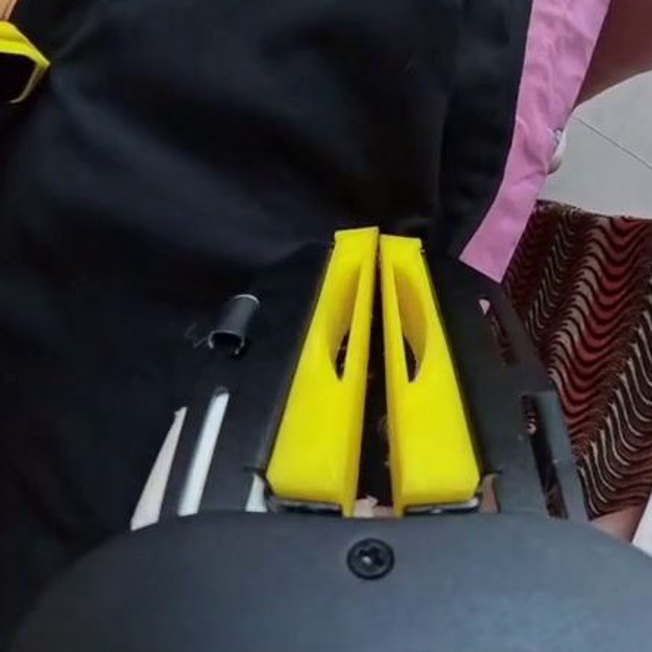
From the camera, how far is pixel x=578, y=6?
7.6 in
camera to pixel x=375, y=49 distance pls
7.0 in
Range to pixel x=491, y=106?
7.5 in
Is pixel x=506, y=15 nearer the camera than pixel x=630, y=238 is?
yep
